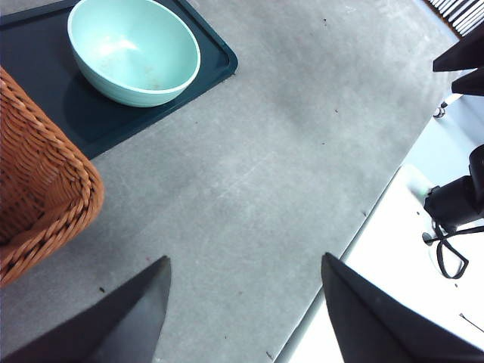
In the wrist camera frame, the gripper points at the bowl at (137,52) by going up.
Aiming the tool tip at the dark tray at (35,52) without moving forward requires 20.7cm left and 7.2cm up.
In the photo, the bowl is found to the left of the gripper.
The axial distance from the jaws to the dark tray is 25.3cm.
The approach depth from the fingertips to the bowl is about 30.4cm.
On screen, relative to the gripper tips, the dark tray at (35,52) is higher.
